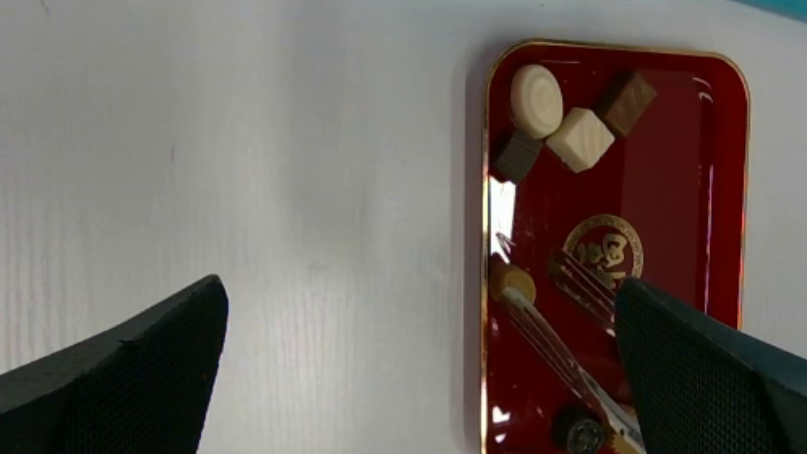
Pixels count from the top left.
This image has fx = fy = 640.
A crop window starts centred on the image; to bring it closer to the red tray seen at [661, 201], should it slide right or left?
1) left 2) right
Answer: 2)
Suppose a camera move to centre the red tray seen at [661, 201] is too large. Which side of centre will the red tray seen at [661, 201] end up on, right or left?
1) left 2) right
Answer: 1)
